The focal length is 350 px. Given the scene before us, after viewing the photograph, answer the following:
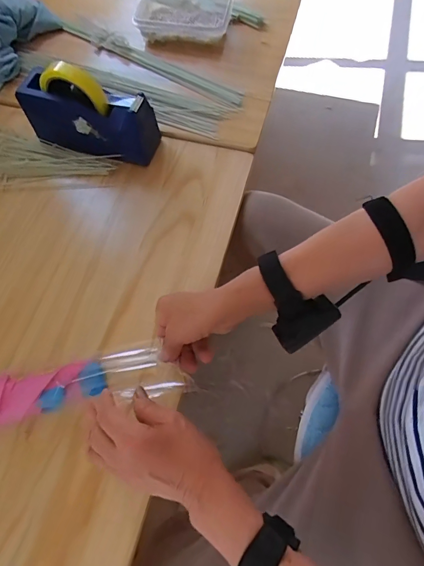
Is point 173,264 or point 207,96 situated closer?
point 173,264

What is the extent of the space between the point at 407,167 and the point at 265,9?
0.772m

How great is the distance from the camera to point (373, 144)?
1.212 metres

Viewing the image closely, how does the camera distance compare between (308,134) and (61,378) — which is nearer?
(61,378)

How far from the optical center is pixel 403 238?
0.349 metres

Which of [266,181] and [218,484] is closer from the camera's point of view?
[218,484]

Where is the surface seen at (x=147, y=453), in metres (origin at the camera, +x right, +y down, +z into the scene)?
(-0.059, 0.155, 0.323)

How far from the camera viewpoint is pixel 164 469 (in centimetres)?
32.1

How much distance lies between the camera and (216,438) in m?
0.885

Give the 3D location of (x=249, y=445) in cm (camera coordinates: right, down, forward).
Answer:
(9.2, 40.2, 87.8)

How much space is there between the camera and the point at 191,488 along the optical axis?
0.316 meters

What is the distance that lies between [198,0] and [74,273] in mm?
618

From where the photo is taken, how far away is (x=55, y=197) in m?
0.569

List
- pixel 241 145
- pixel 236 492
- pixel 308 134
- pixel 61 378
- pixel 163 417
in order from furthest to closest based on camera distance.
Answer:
pixel 308 134 → pixel 241 145 → pixel 61 378 → pixel 163 417 → pixel 236 492

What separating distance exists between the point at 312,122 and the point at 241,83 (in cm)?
73.7

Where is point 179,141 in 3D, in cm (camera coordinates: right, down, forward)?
(-5.7, -24.4, 60.9)

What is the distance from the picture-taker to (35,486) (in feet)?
1.363

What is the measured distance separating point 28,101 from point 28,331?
0.344 m

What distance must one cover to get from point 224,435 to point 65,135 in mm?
747

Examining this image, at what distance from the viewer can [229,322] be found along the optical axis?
14.77 inches

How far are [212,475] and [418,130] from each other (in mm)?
1615

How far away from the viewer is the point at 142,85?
26.18 inches

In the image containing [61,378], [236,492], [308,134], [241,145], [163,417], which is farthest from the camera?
[308,134]
